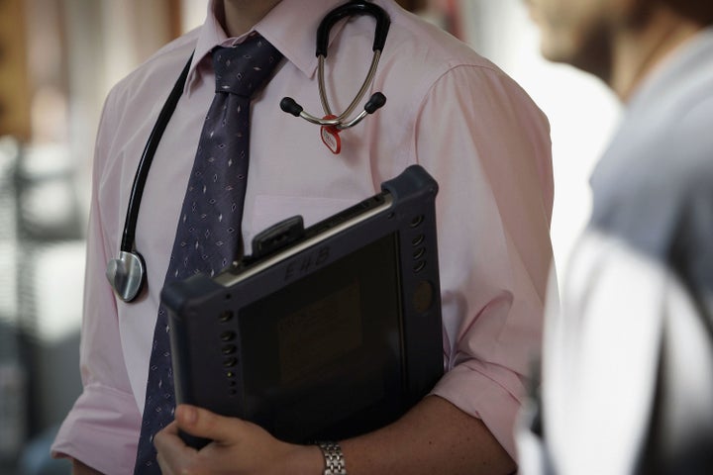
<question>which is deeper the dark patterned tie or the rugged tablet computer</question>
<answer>The dark patterned tie.</answer>
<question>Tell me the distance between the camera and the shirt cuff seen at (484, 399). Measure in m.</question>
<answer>1.28 m.</answer>
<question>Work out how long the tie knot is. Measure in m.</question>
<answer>0.07 m.</answer>
